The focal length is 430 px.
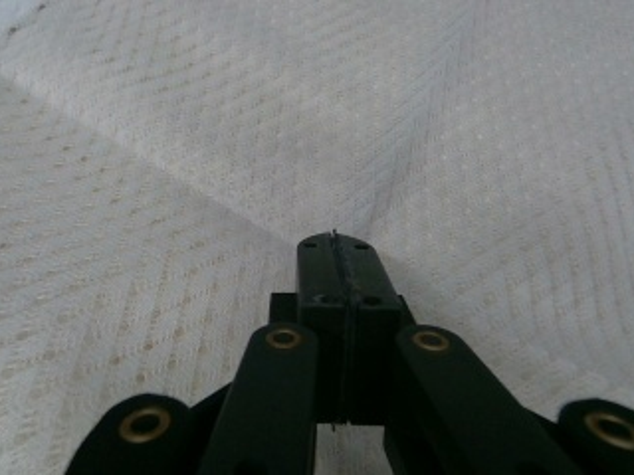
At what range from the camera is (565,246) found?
15.9cm

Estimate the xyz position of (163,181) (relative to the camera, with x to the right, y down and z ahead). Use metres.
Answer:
(-0.057, -0.021, 0.155)

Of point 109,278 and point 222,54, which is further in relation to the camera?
point 222,54

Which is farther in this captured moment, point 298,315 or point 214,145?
point 214,145

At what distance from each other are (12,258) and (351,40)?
0.491ft

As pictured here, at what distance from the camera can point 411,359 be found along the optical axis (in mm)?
67

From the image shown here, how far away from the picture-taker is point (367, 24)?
0.18m

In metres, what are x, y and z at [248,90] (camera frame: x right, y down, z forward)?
(-0.027, -0.058, 0.168)

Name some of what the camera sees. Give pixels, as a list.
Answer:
- mesh [117, 198]

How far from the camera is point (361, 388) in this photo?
7.9cm

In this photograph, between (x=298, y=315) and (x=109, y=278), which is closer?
(x=298, y=315)

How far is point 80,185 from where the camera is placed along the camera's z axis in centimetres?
14.8

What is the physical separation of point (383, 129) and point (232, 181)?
62 millimetres

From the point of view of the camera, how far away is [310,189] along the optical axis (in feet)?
0.53

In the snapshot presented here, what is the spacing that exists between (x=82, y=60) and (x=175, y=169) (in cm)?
6.0

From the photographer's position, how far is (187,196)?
153mm

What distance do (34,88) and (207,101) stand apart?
0.225 feet

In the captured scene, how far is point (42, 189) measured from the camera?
145 mm
